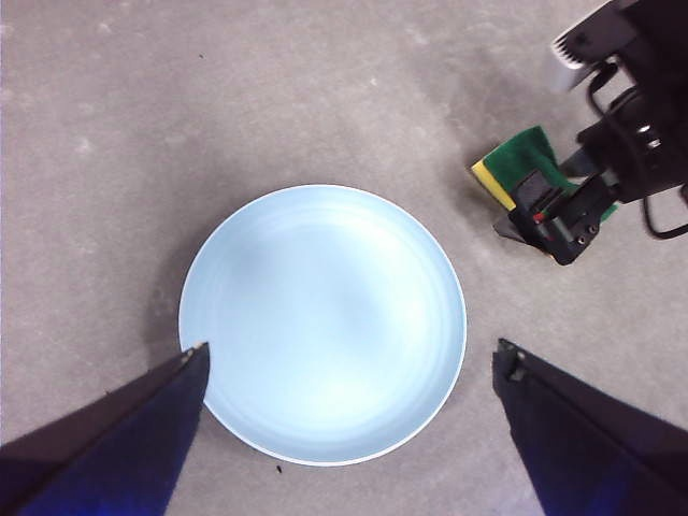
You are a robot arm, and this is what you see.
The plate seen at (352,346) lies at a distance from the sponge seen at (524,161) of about 20.8cm.
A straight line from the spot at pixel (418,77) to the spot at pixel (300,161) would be 15.3cm long.
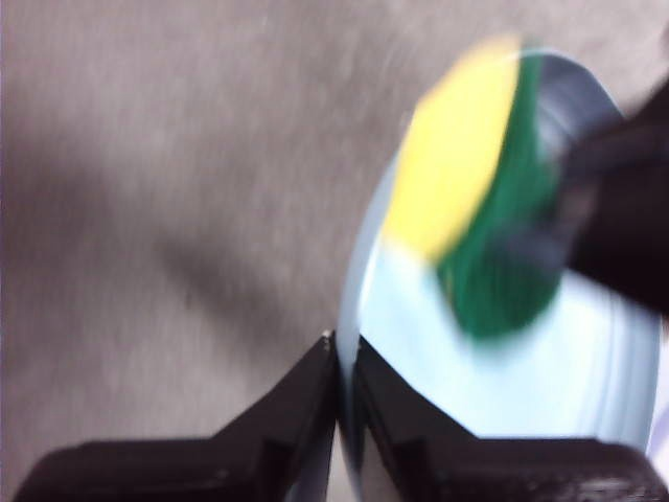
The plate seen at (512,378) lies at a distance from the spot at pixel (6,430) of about 23.5cm.
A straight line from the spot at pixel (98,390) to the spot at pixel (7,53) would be 19.2cm long.
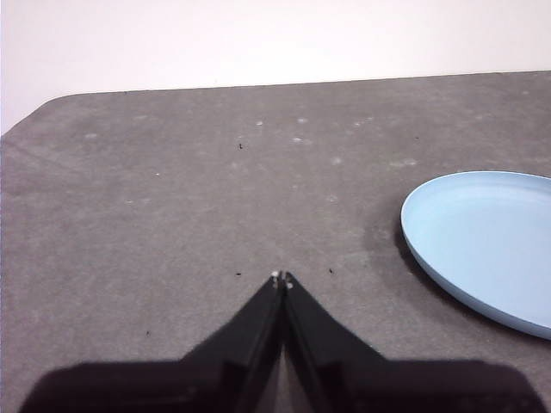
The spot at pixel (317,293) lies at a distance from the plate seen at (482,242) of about 15.2cm.
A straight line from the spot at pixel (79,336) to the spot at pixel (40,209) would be 18.8cm long.
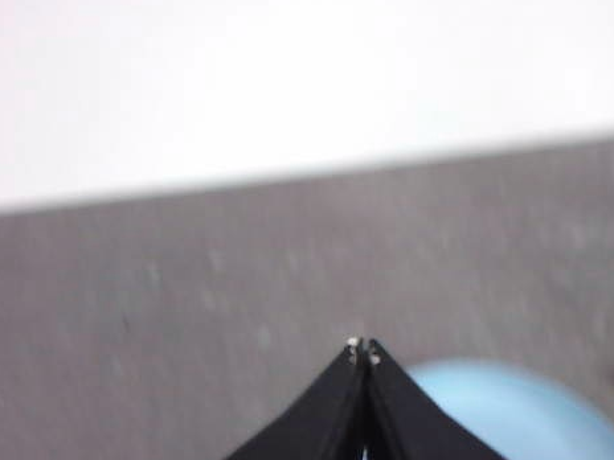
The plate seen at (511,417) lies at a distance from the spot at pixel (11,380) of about 39.6cm.
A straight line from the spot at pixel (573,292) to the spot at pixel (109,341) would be 44.7cm long.
